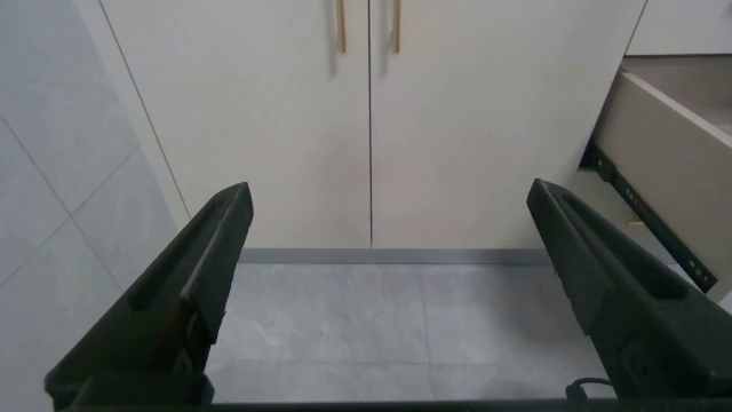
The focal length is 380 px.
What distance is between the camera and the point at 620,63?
62.7 cm

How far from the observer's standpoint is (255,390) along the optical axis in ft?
2.563

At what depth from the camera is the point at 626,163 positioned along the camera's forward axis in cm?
63.9

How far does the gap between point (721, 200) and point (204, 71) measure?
30.95 inches

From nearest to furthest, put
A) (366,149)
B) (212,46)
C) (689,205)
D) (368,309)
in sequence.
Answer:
(689,205), (212,46), (366,149), (368,309)

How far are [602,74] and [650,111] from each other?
0.108 m

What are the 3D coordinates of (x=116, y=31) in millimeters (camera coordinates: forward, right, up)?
(613, -408, 293)

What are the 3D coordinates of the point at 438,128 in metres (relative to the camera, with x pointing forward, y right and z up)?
(0.718, 0.144, 0.154)

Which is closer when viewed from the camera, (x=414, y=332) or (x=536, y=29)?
(x=536, y=29)

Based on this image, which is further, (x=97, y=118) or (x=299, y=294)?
(x=299, y=294)

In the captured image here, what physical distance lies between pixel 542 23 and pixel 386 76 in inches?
10.32

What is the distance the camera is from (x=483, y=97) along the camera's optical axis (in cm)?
67.4

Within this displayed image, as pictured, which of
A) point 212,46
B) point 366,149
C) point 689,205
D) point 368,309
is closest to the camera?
point 689,205

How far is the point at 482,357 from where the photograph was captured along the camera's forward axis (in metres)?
0.830

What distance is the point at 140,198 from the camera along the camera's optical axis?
0.747m

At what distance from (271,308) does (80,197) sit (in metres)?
0.492

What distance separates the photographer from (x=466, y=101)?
680 millimetres

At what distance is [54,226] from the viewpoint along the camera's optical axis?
1.805 feet

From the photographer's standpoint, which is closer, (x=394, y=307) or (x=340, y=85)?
(x=340, y=85)

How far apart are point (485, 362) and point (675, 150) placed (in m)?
0.543

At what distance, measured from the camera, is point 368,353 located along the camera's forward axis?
2.775 ft

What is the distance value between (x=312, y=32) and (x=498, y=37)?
11.89 inches

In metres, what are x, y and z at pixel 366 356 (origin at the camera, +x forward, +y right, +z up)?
(0.839, 0.007, -0.330)
